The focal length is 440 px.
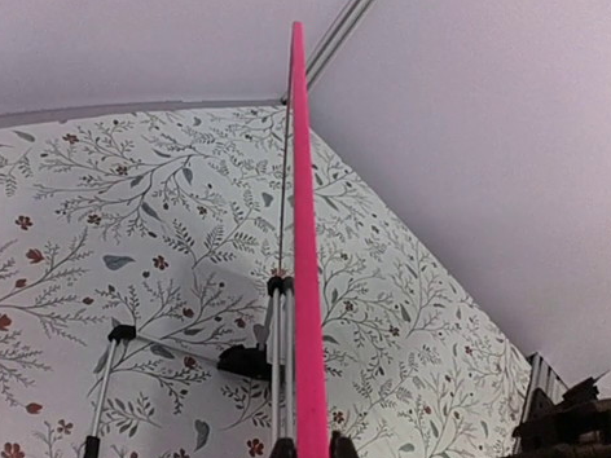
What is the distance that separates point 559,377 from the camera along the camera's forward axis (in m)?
0.740

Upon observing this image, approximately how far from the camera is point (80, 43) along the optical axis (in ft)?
1.464

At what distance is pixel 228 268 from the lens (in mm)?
474

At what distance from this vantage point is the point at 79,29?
429mm

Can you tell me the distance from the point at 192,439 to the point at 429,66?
2.370 feet

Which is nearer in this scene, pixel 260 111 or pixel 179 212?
pixel 179 212

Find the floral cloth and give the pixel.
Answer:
(18, 250)

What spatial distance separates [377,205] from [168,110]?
39.7cm

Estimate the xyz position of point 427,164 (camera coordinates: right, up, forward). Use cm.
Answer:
(23.1, 12.2, 80.9)

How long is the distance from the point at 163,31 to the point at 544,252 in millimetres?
718

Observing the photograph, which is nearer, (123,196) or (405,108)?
(123,196)

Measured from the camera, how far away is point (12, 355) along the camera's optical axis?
27.6cm

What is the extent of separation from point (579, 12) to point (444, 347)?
0.600m

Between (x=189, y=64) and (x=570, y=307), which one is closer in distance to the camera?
(x=189, y=64)

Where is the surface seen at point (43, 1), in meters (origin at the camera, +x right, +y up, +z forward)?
(-0.275, 0.238, 0.365)

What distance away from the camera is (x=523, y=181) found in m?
0.715

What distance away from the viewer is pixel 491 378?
62.0 centimetres

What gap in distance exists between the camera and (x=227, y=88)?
2.468ft
